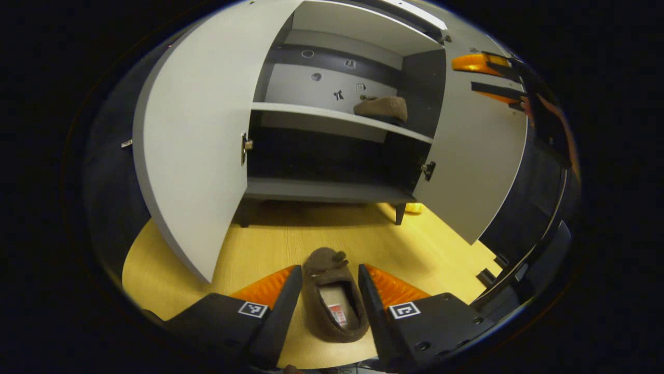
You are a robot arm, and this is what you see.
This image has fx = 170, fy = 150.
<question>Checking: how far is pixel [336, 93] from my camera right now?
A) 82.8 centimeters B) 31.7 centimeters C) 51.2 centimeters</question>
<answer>C</answer>
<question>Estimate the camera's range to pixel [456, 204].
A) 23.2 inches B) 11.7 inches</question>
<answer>B</answer>
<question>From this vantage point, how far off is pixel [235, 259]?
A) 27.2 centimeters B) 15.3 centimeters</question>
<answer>A</answer>
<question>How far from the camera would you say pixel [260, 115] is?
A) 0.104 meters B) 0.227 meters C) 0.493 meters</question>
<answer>C</answer>
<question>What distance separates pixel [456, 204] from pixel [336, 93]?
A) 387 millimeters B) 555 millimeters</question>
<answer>B</answer>
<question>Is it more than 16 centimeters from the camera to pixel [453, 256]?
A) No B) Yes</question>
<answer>B</answer>
